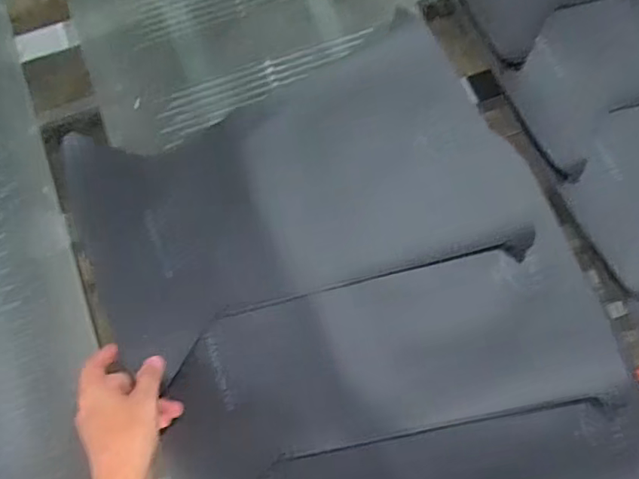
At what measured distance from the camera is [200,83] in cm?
65.7

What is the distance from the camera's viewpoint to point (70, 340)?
1.865ft

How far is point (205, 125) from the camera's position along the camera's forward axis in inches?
24.81

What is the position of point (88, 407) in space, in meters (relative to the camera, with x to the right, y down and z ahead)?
(-0.195, 0.142, 0.472)

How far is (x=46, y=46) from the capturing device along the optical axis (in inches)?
27.86

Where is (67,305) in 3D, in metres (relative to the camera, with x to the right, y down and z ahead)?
(-0.261, 0.068, 0.580)

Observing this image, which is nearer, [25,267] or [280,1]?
[25,267]

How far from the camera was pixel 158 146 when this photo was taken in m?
0.615

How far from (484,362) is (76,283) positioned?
0.431 metres

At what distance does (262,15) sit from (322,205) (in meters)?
0.244

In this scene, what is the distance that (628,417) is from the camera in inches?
21.77

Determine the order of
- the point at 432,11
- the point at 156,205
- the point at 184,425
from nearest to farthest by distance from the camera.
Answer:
the point at 184,425 < the point at 156,205 < the point at 432,11

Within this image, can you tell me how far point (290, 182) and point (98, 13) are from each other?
302 millimetres

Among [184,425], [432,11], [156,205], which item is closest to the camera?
[184,425]

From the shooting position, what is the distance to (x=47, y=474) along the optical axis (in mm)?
535

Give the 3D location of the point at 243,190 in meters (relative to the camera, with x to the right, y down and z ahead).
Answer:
(-0.084, -0.055, 0.633)

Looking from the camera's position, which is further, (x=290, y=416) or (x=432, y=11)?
(x=432, y=11)

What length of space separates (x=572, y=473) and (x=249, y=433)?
12.16 inches

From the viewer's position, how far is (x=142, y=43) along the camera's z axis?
26.00 inches

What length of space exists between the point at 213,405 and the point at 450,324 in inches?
9.99

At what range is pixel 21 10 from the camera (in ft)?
4.818

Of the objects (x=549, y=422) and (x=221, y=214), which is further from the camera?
(x=221, y=214)

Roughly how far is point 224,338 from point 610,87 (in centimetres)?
50.7
